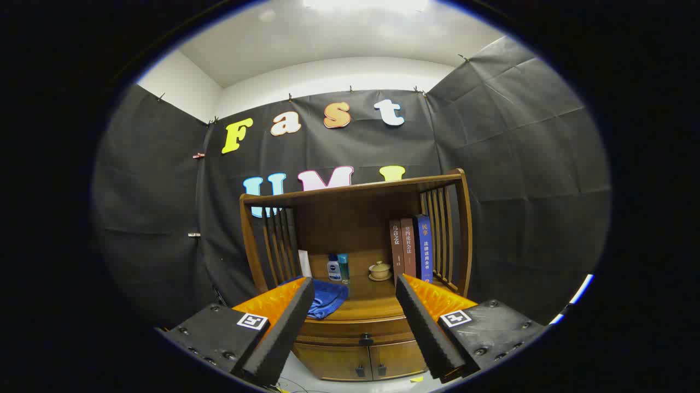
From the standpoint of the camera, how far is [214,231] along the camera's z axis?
995 millimetres

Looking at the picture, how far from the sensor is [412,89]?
127.4 cm

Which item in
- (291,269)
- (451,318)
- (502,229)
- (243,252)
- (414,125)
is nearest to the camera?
(451,318)

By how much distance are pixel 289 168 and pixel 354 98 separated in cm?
81.7

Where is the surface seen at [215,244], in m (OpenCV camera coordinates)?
(-1.015, 0.339, 0.991)

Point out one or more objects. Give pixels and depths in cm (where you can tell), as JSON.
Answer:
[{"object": "countertop", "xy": [377, 297], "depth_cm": 48.2}, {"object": "slim teal bottle", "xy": [343, 267], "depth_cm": 63.1}, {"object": "small dark knob", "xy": [366, 339]}, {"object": "crumpled blue cloth", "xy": [327, 301], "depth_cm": 40.6}]

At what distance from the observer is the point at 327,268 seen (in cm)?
67.6

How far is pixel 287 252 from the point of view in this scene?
60.0 cm

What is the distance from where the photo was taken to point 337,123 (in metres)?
1.13

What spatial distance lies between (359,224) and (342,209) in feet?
0.32

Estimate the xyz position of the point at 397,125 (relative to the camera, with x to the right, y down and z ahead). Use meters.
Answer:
(0.316, -0.644, 1.144)

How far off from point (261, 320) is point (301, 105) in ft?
4.83

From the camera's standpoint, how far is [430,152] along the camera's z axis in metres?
1.13

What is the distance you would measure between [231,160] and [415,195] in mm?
1239

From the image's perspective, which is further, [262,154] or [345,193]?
[262,154]

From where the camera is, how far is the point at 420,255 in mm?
510

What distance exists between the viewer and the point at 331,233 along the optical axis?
0.72 metres

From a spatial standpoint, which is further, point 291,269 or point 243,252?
point 243,252
